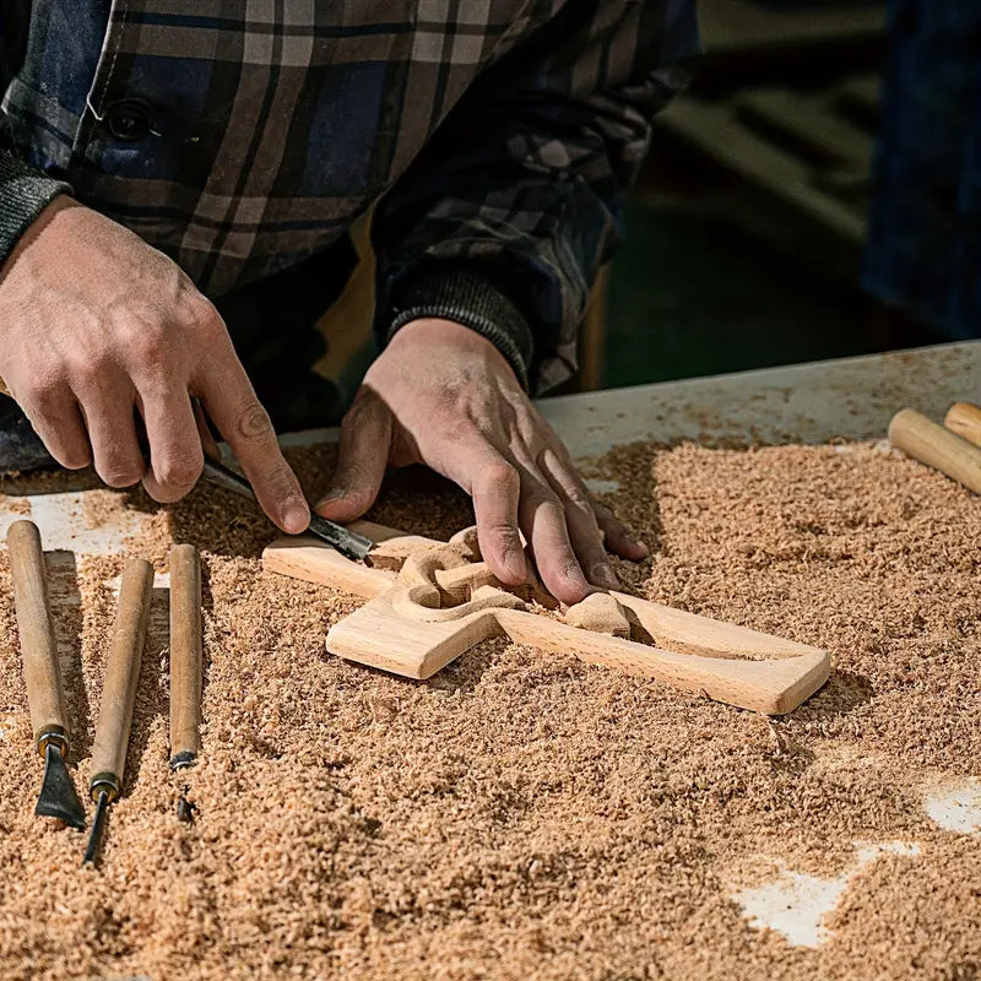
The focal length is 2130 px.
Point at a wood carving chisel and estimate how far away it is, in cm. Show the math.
Pixel: (119, 694)
Opposite edges: (92, 861), (141, 559)
Apparent size = sqrt((141 - 92)^2 + (861 - 559)^2) = 306 px
True size: about 13.8 cm
Distance from the camera = focal length * true size / apparent size = 2130 * 13.8 / 306 = 96.1 cm
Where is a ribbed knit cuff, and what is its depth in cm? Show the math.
Pixel: (469, 313)
Opposite edges: (405, 287), (534, 342)
Apparent size = sqrt((534 - 405)^2 + (342 - 287)^2) = 140 px
True size: about 8.2 cm
Distance from the camera = focal length * true size / apparent size = 2130 * 8.2 / 140 = 124.8 cm
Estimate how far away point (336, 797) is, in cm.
89.9
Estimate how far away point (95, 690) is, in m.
0.975
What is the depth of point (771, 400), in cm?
131.9
